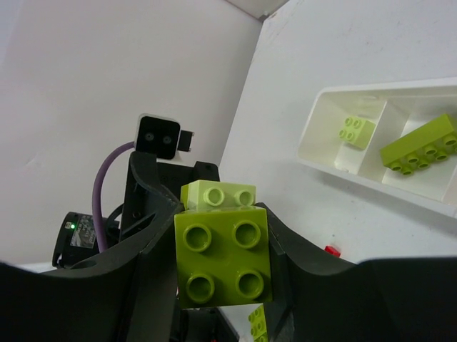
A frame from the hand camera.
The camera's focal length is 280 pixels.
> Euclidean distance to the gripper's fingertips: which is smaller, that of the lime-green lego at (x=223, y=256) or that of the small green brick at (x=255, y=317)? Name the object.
the lime-green lego
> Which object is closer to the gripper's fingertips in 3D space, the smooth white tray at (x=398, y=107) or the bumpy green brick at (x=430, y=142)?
the bumpy green brick
